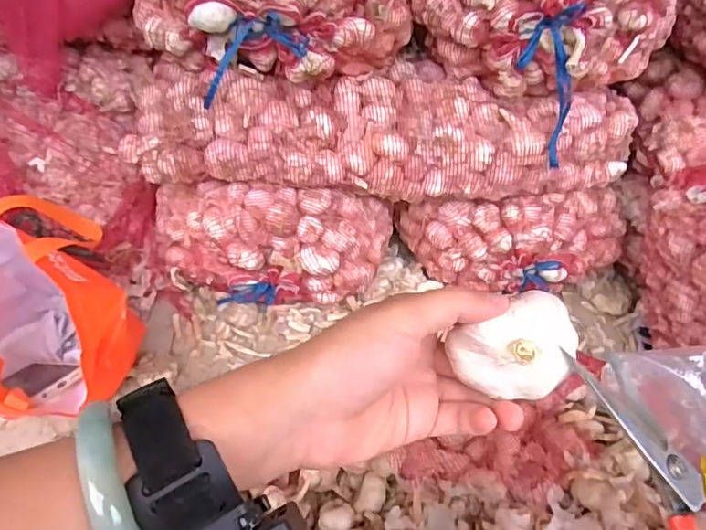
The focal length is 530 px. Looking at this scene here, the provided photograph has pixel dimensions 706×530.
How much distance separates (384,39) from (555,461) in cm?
58.6

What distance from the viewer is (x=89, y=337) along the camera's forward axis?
659 millimetres

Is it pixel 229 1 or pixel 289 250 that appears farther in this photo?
pixel 289 250

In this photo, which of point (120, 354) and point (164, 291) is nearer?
point (120, 354)

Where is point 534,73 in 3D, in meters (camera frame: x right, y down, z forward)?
(0.249, -0.262, 0.728)

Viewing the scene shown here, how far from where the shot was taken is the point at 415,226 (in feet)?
3.017

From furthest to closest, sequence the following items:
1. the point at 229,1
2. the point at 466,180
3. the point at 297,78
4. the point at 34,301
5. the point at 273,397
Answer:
the point at 34,301
the point at 466,180
the point at 297,78
the point at 229,1
the point at 273,397

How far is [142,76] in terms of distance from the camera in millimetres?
1001

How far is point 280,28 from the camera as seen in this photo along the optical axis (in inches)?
26.22

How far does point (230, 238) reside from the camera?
2.557ft

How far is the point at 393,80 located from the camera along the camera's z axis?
0.780 meters

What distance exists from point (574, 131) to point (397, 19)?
0.301 metres

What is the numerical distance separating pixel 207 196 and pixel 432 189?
0.335m

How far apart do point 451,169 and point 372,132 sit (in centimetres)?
12.8

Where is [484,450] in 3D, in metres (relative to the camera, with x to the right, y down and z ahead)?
(0.172, 0.243, 0.695)

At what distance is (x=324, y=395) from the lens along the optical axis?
8.97 inches

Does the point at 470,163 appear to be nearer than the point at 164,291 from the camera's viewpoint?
Yes

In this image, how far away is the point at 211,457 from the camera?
0.673ft

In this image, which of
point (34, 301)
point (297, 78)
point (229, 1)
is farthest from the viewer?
point (34, 301)

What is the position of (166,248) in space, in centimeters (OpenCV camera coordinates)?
(-29.8, -2.7, 85.1)

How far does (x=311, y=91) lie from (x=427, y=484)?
54.7 cm

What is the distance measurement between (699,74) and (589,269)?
362 millimetres

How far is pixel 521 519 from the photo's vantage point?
0.546m
